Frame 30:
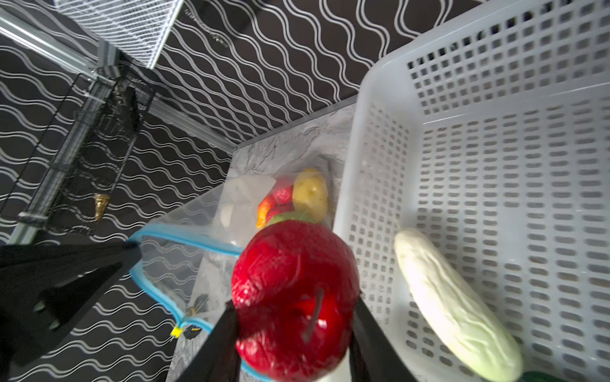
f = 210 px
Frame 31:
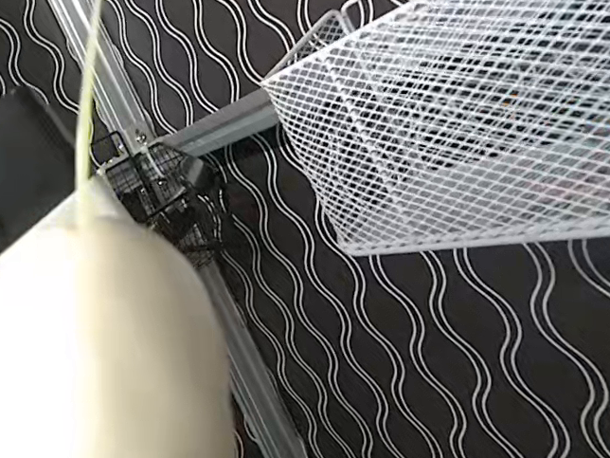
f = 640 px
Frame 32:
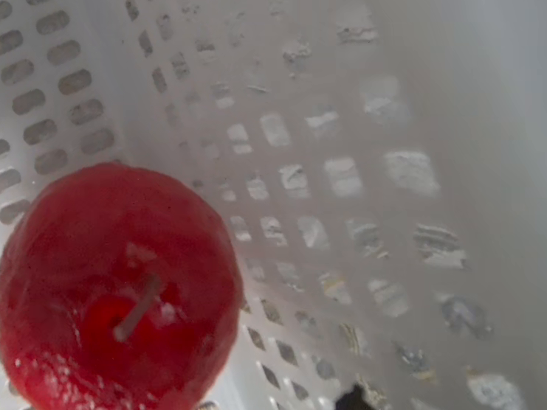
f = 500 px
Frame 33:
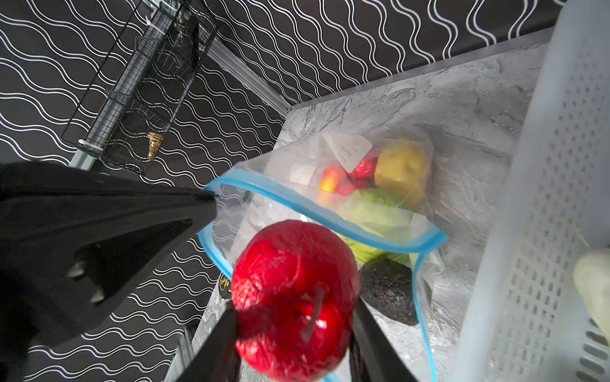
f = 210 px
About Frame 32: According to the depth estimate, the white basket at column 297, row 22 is 8.6 cm from the camera.
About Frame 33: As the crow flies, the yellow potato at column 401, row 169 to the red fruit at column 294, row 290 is 25.1 cm.
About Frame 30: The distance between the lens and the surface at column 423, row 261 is 20.8 cm.
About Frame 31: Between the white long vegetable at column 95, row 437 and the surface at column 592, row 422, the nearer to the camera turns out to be the white long vegetable at column 95, row 437.
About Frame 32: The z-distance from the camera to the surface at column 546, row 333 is 7.7 cm.
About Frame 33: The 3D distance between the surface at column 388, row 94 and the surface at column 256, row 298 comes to 43.5 cm.
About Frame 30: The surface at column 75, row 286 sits 17.5 cm from the camera.
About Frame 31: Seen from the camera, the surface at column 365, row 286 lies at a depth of 62.6 cm.
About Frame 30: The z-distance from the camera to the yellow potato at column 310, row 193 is 36.4 cm.
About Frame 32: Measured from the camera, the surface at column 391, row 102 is 7.8 cm away.
